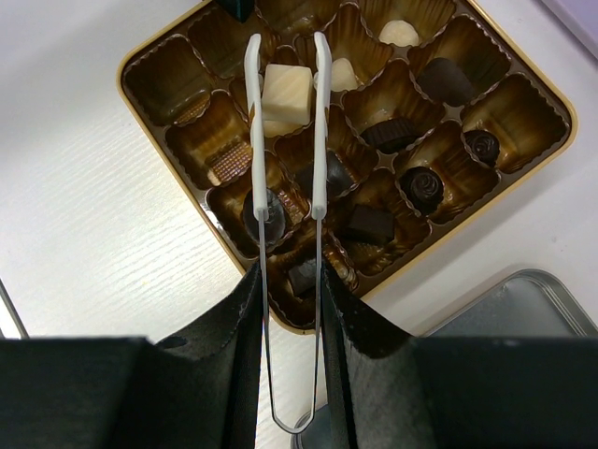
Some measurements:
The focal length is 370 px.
The spot at pixel (19, 164) is less than 0.2 metres from camera, true? Answer in JSON.
Answer:
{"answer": false}
How far is it from the spot at pixel (145, 143) over to the spot at pixel (481, 328) in m? No need to be exact. Answer in JSON.
Answer:
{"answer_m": 0.25}
Farther one, the spot at pixel (443, 21) or the spot at pixel (145, 143)? Answer in JSON.
Answer:
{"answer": "spot at pixel (145, 143)"}
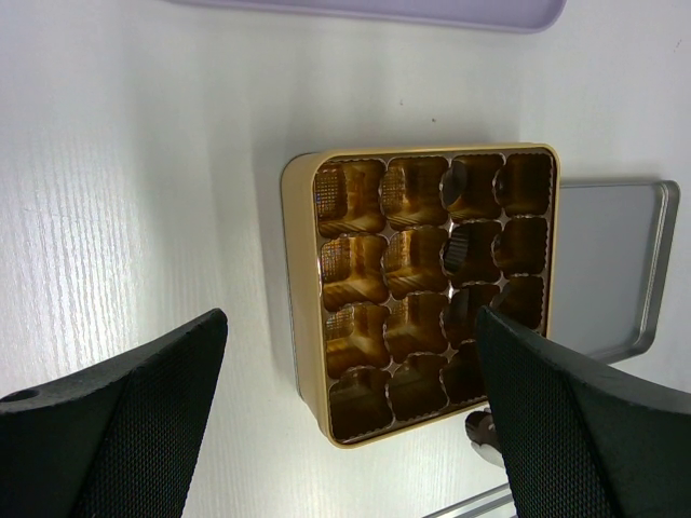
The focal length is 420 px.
The spot at pixel (243, 173) is less than 0.4 metres from camera, true? Answer in JSON.
Answer:
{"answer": true}
How far is it from the spot at pixel (266, 51) over to the spot at pixel (382, 462) in m? No need to be exact. Answer in JSON.
Answer:
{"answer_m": 0.32}
Farther one, the spot at pixel (636, 119) or the spot at pixel (79, 113)? Answer in JSON.
Answer:
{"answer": "spot at pixel (636, 119)"}
